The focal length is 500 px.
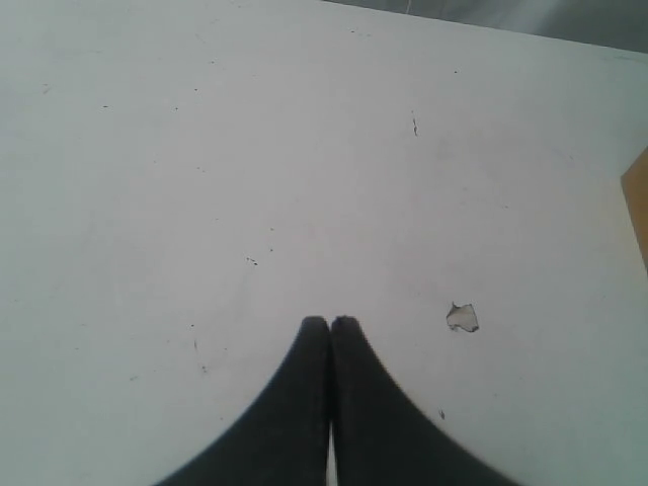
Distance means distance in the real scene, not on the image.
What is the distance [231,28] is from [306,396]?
53.7 cm

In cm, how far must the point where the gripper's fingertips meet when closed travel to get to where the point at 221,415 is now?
15.5

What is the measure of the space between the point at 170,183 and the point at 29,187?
91mm

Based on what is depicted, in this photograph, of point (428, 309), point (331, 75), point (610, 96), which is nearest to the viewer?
point (428, 309)

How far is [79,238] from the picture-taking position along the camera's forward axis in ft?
1.037

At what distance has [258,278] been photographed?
0.314 meters

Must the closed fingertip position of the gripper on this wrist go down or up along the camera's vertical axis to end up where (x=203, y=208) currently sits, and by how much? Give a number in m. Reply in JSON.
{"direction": "up", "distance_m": 0.041}

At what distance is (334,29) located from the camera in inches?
23.25

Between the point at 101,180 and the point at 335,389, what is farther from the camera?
the point at 101,180

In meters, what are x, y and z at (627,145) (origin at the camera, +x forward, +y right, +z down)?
(0.503, 0.305, -0.075)

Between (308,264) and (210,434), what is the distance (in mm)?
122

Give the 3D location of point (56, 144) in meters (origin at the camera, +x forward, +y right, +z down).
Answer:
(0.377, -0.199, -0.057)

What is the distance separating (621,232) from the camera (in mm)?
406

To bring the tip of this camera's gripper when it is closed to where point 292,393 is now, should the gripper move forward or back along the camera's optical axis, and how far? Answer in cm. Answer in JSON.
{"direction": "back", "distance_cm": 3.7}

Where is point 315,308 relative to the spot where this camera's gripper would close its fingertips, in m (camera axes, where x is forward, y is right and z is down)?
(0.184, -0.006, 0.022)

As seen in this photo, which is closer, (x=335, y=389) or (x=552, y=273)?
(x=335, y=389)

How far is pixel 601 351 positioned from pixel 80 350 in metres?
0.306

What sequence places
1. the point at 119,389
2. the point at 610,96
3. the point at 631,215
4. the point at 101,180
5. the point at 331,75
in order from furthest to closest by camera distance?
the point at 610,96
the point at 331,75
the point at 631,215
the point at 101,180
the point at 119,389

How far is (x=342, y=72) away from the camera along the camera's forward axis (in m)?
0.519

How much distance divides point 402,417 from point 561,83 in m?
0.599

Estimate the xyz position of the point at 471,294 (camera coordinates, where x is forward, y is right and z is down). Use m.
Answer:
(0.332, 0.099, 0.049)

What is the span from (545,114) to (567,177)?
10.3 centimetres

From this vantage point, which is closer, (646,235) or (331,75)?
(646,235)

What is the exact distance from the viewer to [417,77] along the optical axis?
0.537m

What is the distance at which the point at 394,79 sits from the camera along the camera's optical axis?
52.5 centimetres

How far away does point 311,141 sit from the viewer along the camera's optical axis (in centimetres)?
42.7

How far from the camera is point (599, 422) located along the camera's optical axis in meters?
0.278
